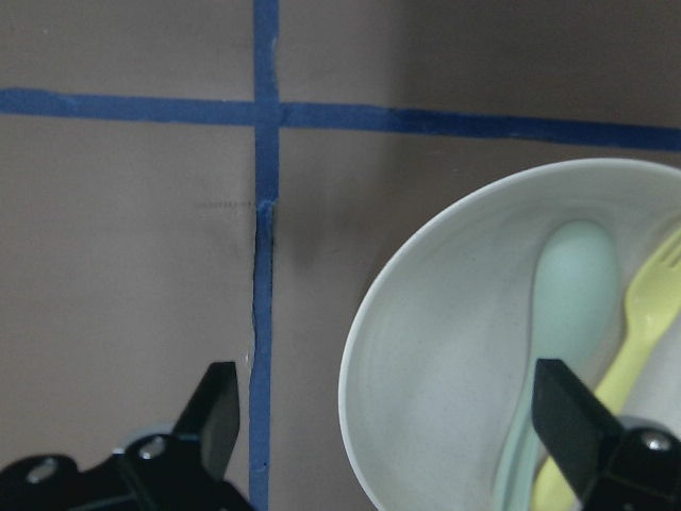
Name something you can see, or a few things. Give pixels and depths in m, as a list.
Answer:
- plate [426, 363]: 0.237 m
- fork [628, 351]: 0.222 m

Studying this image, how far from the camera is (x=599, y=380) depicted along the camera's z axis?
23.9 cm

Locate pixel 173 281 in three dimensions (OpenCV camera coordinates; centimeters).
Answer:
(-7.9, 1.3, 22.3)

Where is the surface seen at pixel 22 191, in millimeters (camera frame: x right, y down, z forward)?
(-139, -27, 211)

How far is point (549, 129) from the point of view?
0.685 ft

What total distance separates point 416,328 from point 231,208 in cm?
10.0

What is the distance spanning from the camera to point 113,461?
9.9 centimetres

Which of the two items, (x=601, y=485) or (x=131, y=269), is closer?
(x=601, y=485)

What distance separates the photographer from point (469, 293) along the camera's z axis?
228 mm

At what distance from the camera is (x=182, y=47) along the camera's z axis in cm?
19.7

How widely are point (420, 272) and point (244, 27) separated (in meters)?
0.125

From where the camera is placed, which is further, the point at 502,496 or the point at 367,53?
the point at 502,496

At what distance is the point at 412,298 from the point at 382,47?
108 millimetres

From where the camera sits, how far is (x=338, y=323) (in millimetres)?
231

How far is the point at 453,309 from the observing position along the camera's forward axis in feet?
0.755

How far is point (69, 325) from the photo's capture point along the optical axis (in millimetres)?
228

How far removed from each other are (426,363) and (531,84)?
0.432 ft

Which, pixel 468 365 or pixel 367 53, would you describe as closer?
pixel 367 53
